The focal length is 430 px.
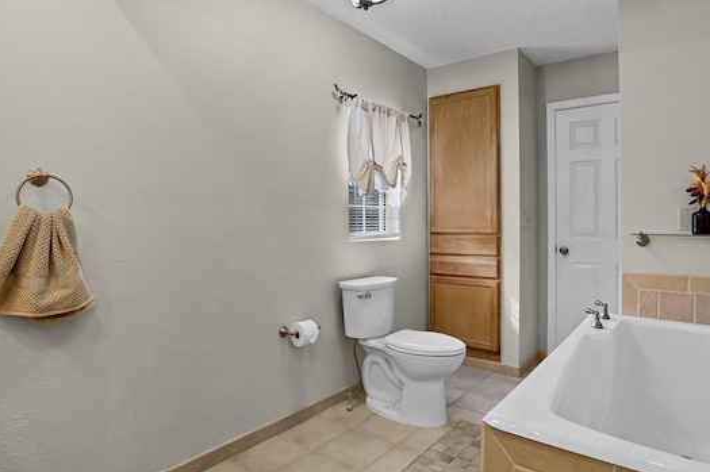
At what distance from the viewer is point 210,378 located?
2.10 metres

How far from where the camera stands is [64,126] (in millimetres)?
1633

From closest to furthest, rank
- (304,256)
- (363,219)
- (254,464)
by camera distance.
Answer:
(254,464) < (304,256) < (363,219)

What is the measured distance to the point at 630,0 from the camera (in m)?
2.21

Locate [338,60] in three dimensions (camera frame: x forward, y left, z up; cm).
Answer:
(274, 10, 113)

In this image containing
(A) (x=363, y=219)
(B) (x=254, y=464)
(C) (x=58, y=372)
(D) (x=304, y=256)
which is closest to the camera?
(C) (x=58, y=372)

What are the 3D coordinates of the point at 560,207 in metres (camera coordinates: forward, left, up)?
(3.39, -1.68, 0.23)

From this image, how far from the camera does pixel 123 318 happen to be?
181 centimetres

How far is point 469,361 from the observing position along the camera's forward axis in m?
3.42

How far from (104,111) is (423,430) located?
7.16 ft

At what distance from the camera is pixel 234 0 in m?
2.16

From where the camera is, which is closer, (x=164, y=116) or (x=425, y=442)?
(x=164, y=116)

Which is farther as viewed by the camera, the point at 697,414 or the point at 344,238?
the point at 344,238

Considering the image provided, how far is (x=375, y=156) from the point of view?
2.95m

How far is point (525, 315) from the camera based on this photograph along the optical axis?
10.7 ft

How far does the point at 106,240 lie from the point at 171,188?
34 cm

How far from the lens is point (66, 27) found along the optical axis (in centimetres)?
163

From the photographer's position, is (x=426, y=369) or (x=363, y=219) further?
(x=363, y=219)

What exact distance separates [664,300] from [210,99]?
8.20 ft

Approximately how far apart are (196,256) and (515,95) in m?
2.51

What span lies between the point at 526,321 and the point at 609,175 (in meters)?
1.29

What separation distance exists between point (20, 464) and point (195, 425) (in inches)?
25.2

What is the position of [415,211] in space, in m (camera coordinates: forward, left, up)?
(3.50, -0.51, 0.20)
